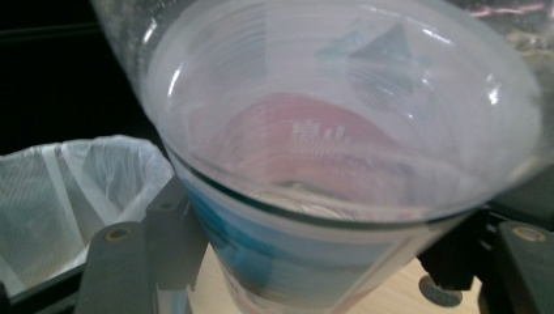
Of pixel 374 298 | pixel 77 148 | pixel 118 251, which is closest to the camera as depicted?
pixel 118 251

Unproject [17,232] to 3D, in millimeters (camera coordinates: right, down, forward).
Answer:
(-239, 70, 261)

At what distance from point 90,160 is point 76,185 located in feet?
0.099

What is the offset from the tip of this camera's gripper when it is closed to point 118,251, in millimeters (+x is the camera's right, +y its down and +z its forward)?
(-41, 13, -54)

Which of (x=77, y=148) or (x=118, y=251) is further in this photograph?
(x=77, y=148)

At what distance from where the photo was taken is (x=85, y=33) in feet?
3.870

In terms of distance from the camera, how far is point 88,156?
0.259 m

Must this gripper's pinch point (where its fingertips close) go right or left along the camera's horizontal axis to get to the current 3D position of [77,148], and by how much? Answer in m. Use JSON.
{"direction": "left", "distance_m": 0.191}

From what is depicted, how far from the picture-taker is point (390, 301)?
36.8 centimetres

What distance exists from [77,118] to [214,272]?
1159mm

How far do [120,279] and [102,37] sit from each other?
1.506m

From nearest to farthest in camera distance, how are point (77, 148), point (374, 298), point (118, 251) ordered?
1. point (118, 251)
2. point (77, 148)
3. point (374, 298)

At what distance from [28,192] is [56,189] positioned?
0.023m

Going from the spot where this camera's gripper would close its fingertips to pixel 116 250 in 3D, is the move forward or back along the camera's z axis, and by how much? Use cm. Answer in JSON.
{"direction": "back", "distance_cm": 5.4}

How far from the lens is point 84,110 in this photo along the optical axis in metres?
1.252

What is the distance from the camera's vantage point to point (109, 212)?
10.83 inches

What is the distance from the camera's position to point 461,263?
7.3cm

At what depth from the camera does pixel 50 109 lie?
1150 mm

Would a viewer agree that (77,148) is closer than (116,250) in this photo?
No

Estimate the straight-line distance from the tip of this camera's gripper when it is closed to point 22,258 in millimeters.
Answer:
307

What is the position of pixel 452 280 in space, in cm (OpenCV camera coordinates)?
(4.6, 3.3, 7.4)

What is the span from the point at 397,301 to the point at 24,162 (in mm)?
441

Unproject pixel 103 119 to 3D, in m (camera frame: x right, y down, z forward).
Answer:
(-0.810, -0.173, 1.326)

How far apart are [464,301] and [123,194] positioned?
41.8cm

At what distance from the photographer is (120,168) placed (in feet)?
0.834

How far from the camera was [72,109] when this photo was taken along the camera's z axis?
47.84 inches

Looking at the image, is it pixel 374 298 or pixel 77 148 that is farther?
pixel 374 298
